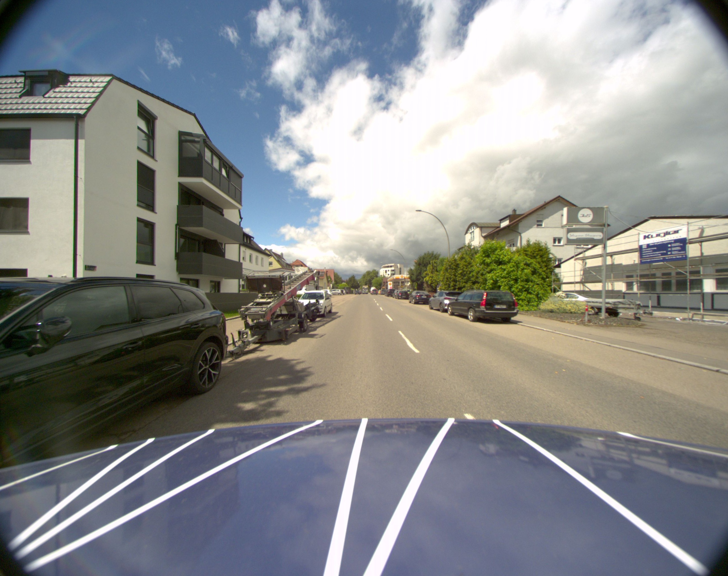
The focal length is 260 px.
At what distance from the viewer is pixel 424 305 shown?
2440cm

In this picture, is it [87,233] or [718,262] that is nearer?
[87,233]

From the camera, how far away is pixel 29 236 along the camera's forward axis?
32.8 ft

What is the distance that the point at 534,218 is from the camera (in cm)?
3369

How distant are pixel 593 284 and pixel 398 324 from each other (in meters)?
20.0

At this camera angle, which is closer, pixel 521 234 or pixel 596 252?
pixel 596 252

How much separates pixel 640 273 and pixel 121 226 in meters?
30.8

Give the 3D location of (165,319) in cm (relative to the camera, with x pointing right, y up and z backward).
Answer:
(-273, -40, -349)

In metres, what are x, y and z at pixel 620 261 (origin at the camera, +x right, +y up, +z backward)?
(18.99, 2.14, -19.04)

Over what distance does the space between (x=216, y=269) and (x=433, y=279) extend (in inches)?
1063

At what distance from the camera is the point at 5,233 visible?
399 inches

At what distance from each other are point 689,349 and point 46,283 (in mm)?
21743

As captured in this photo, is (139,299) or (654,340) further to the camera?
(654,340)

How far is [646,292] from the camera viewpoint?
17.3m

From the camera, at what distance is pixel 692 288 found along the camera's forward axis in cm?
1501

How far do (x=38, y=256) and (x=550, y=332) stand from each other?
1999cm

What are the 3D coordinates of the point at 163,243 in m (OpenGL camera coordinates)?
(-11.19, 2.62, -14.14)

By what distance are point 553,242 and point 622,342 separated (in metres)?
31.8

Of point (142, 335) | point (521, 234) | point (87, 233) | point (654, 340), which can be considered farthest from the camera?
point (521, 234)

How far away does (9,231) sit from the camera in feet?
33.4

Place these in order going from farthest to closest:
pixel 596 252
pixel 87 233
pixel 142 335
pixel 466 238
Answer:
pixel 466 238 > pixel 596 252 > pixel 87 233 > pixel 142 335

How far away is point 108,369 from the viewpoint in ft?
7.93

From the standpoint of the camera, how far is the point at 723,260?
13.6 meters
